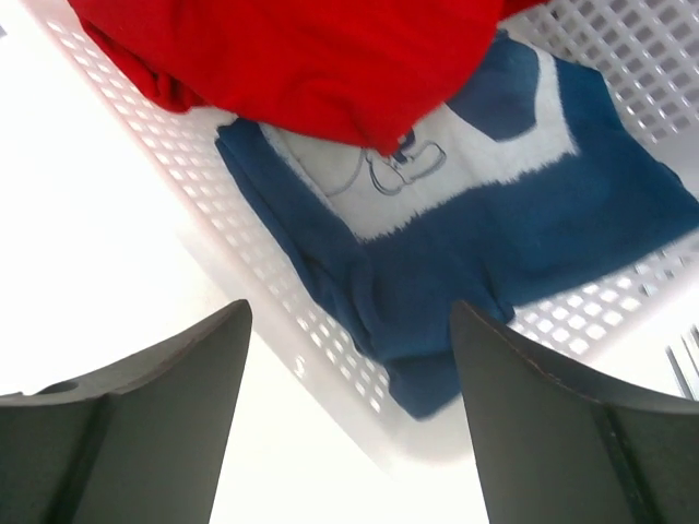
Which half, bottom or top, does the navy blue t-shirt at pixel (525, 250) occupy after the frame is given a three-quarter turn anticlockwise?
bottom

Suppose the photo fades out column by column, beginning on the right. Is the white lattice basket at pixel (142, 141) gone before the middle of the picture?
no

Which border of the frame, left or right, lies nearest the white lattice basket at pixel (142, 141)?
left

